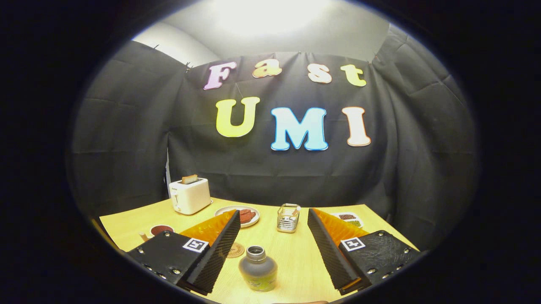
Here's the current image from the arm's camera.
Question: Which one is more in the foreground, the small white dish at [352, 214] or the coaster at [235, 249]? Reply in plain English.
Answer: Comparing the small white dish at [352, 214] with the coaster at [235, 249], the nearer to the camera is the coaster.

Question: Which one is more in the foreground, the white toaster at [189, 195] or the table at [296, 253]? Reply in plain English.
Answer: Comparing the white toaster at [189, 195] with the table at [296, 253], the nearer to the camera is the table.

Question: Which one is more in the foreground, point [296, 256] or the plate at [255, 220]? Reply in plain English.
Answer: Comparing point [296, 256] with the plate at [255, 220], the nearer to the camera is point [296, 256].

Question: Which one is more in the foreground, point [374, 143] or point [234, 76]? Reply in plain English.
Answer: Comparing point [374, 143] with point [234, 76], the nearer to the camera is point [374, 143].

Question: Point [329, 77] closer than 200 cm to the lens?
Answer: Yes

